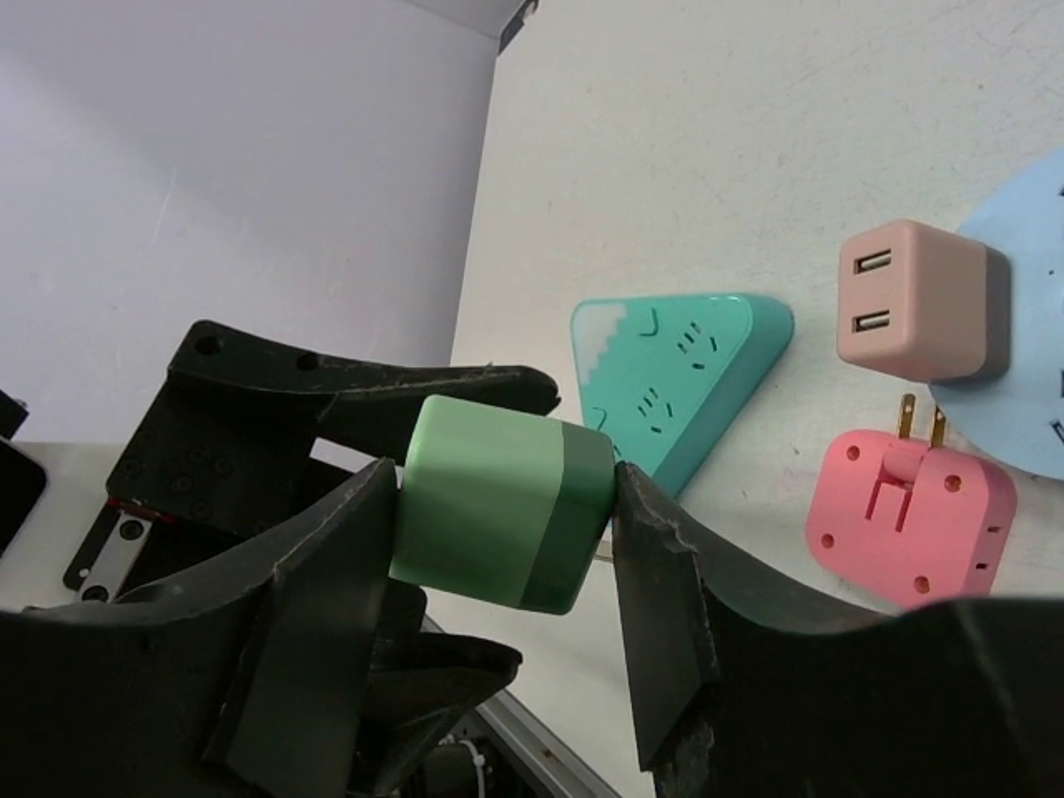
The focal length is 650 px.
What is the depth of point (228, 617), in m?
0.07
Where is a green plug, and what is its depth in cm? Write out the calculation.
Location: (497, 501)
Edge pixels: (403, 481), (602, 530)
Apparent size = √((602 − 403)² + (530 − 481)²) = 205 px
Real size ≈ 4.2 cm
Depth = focal length × real size ÷ apparent size = 650 × 4.2 ÷ 205 = 13.3 cm
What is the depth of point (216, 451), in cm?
20.1
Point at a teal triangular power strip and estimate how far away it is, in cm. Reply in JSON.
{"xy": [674, 373], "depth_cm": 32.9}
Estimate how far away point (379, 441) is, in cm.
20.1
